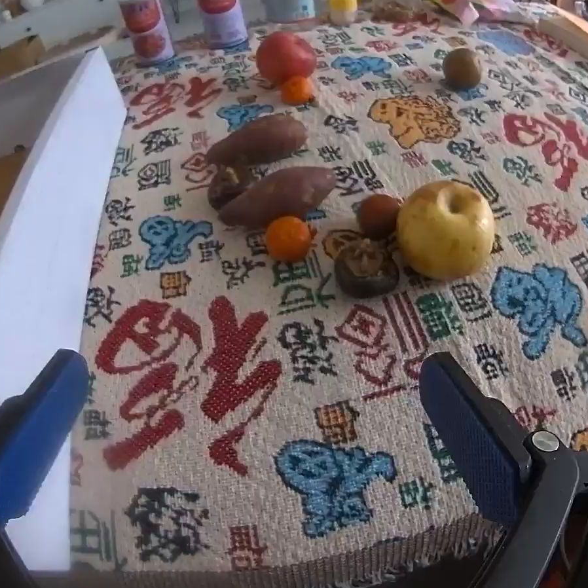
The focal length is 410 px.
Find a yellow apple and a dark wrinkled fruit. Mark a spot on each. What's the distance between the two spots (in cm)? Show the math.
Yellow apple: pixel (446, 226), depth ≈ 21.8 cm
Dark wrinkled fruit: pixel (367, 270), depth ≈ 23.9 cm
Difference across the image ≈ 5.2 cm
Depth difference = 23.9 - 21.8 = 2.1 cm
Distance = √(difference across the image² + depth difference²) = √(5.2² + 2.1²) = 5.6 cm
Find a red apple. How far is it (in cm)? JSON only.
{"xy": [287, 55], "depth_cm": 40.7}
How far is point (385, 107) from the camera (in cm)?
39.2
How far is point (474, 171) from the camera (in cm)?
31.1
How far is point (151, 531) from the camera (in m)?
0.174
